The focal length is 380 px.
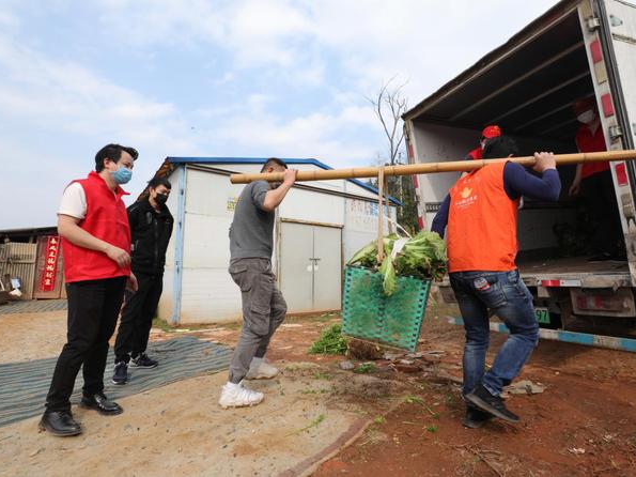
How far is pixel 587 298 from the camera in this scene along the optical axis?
3.38 metres

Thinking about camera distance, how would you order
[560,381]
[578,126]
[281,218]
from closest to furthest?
1. [560,381]
2. [578,126]
3. [281,218]

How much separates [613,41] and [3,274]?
19681mm

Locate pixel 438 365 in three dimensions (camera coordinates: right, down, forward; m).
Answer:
(1.30, 1.37, 4.06)

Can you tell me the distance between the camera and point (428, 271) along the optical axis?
246 cm

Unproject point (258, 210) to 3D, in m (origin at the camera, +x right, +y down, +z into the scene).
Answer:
(-0.47, -0.22, 2.98)

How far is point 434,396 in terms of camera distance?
3.00 metres

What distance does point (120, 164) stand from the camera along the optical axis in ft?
9.54

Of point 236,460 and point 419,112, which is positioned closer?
point 236,460

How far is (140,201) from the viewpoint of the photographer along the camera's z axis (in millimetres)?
4010

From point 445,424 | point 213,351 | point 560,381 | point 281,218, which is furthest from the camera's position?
point 281,218

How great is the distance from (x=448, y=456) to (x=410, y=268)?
1.08 meters

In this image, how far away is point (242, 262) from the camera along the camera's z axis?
290 cm

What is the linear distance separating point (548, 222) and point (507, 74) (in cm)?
309

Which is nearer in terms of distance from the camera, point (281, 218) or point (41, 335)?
point (41, 335)

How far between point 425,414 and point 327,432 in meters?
0.75

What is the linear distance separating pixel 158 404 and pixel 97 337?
71 centimetres

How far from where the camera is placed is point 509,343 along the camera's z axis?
94.7 inches

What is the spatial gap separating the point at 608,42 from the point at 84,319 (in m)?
4.70

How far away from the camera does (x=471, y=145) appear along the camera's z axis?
6.13 meters

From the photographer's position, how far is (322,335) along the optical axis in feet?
17.1

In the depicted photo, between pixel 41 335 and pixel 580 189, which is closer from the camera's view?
pixel 580 189

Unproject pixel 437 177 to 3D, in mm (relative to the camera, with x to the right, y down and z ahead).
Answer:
(1736, -891, 5467)
